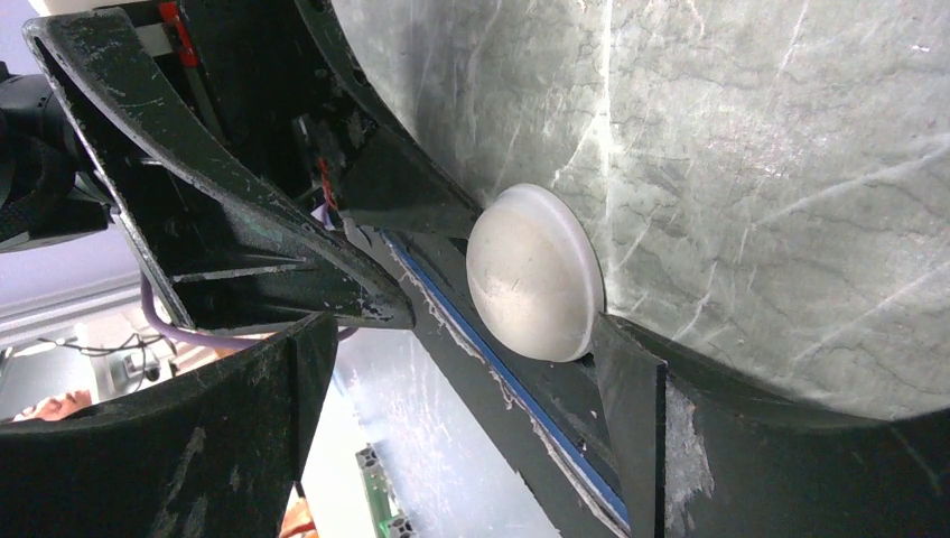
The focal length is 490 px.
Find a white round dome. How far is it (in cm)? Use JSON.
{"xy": [536, 285], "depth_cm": 15.2}
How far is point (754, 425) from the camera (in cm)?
6.3
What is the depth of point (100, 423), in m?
0.067
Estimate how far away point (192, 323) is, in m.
0.166
